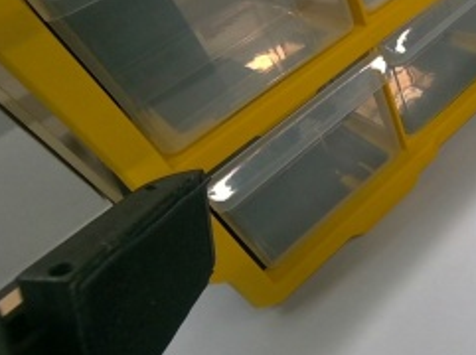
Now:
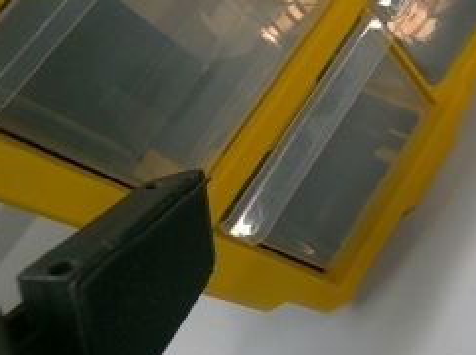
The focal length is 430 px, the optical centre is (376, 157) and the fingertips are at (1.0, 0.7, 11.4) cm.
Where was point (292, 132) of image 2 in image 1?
[285, 125]
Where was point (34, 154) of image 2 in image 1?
[73, 60]
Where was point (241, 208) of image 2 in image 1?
[223, 173]
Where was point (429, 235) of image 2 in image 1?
[369, 263]
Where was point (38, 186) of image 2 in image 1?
[65, 87]
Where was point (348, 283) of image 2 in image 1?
[285, 284]
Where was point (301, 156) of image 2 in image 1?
[287, 147]
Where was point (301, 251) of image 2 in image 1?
[253, 240]
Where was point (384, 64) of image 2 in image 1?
[373, 101]
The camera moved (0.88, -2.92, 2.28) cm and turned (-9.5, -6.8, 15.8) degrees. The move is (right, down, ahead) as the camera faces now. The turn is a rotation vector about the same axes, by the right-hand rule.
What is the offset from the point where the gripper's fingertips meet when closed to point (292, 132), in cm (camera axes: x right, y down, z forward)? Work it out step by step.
Same point in image 1: (285, 125)
Lens distortion: small
Without the rotation = (285, 125) rotated by (9.5, 6.8, -15.8) degrees = (320, 73)
Parallax in y = 73 - 132 = -59 px
Pixels from centre = 73 - 157 = -84 px
Depth = (focal length × move down - pixels from centre × move ahead) / parallax = (430 × (-2.92) - (-84) × 2.28) / (-59) = (-1255.6 - (-191.52)) / (-59) = -1064.08 / (-59) = 18.0 cm
Right of the camera = (x - centre x) × depth / focal length = (292 - 376) × 18.0 / 430 = -3.5 cm
Down from the camera = (y - centre y) × depth / focal length = (132 - 157) × 18.0 / 430 = -1.0 cm
From the fingertips = (right, down, depth) - fingertips = (-3.5, -1.0, 18.0) - (1.0, 0.7, 11.4) = (-4.5, -1.7, 6.6) cm
Between the fingers? no
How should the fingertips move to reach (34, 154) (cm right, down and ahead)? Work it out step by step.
Same point in image 1: (73, 60)
Lens distortion: small
Without the rotation = (73, 60) rotated by (9.5, 6.8, -15.8) degrees = (111, 71)
Parallax in y = 71 - 154 = -83 px
Pixels from centre = 71 - 157 = -86 px
Depth = (focal length × move down - pixels from centre × move ahead) / parallax = (430 × (-2.92) - (-86) × 2.28) / (-83) = (-1255.6 - (-196.08)) / (-83) = -1059.52 / (-83) = 12.8 cm
Right of the camera = (x - centre x) × depth / focal length = (34 - 376) × 12.8 / 430 = -10.2 cm
Down from the camera = (y - centre y) × depth / focal length = (154 - 157) × 12.8 / 430 = -0.1 cm
From the fingertips = (right, down, depth) - fingertips = (-10.2, -0.1, 12.8) - (1.0, 0.7, 11.4) = (-11.2, -0.8, 1.4) cm
Between the fingers? no
